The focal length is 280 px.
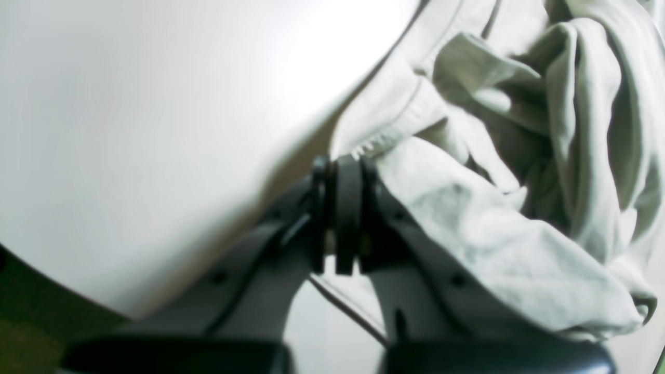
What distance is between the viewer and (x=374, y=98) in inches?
5.53

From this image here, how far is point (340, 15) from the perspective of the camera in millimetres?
156

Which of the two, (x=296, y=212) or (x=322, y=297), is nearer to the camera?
(x=296, y=212)

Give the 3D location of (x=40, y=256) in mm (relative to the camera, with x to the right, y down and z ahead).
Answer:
(-112, 25, 104)

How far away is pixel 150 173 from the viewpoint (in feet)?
0.389

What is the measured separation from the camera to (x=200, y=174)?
0.126 metres

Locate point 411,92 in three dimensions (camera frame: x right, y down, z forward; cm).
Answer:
(3.8, -5.0, 14.4)

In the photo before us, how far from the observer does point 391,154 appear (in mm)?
141

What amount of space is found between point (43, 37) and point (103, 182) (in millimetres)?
59

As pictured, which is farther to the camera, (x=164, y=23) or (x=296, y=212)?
(x=164, y=23)

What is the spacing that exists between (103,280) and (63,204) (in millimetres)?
33

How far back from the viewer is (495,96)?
0.165m

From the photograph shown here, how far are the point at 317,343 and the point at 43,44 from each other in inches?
6.82

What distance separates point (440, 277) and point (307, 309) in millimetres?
95

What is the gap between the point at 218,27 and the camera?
0.131 metres

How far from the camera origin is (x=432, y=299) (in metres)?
0.061

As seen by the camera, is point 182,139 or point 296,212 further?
point 182,139

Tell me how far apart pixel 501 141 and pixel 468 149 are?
3.1 centimetres

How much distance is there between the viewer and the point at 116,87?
0.114 meters

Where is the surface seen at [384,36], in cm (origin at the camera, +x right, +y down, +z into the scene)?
(2.7, -9.1, 16.7)
